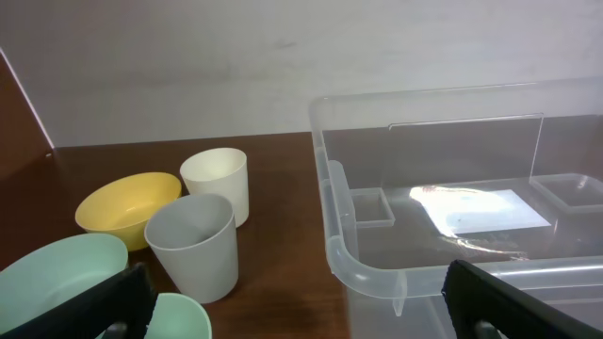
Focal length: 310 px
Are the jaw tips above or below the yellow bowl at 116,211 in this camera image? In the camera image, the jaw tips are below the yellow bowl at 116,211.
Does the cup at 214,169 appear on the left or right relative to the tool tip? To reach the cup at 214,169, the hand has to go left.
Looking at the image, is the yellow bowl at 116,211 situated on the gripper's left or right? With respect to the fingers, the yellow bowl at 116,211 is located on the left.
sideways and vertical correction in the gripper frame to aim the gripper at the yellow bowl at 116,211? The sideways and vertical offset from the gripper's axis to the yellow bowl at 116,211 is 24.6cm to the left and 15.2cm down.
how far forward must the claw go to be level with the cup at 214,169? The forward offset of the cup at 214,169 from the gripper's fingertips along the gripper's pointing direction is 26.8cm.
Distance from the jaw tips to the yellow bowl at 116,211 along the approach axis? The fingertips would come level with the yellow bowl at 116,211 after a forward move of 26.4cm.
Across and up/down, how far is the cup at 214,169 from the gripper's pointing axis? The in-plane displacement from the gripper axis to the cup at 214,169 amounts to 10.9cm to the left and 9.4cm down.
